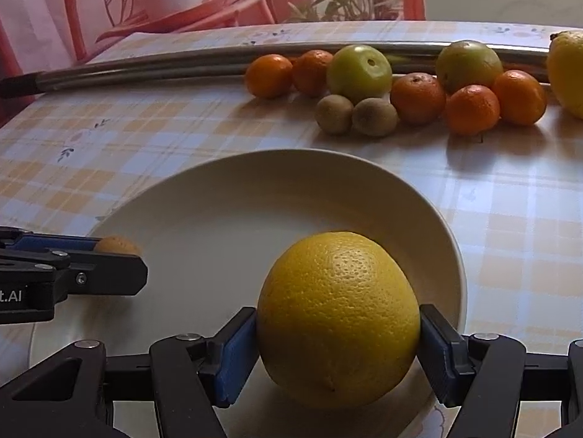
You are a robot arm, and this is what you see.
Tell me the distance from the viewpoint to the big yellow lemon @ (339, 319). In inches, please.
4.4 in.

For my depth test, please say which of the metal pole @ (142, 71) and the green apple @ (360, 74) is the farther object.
The metal pole lies farther out.

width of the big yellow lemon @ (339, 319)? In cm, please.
About 4.4 cm.

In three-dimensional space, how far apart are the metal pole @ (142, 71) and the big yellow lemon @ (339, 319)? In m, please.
I'd say 0.433 m.

